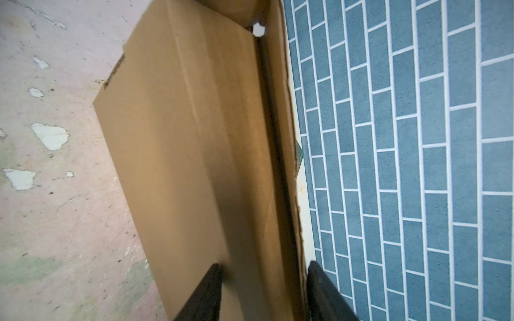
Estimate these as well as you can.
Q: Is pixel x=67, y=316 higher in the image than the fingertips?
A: no
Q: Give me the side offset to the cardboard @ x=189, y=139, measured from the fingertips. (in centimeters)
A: left by 3.1 centimetres
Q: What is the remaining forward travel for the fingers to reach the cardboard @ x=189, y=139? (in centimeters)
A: 1.7 centimetres
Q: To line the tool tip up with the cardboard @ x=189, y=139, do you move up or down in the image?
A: up
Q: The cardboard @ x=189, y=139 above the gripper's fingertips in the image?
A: yes
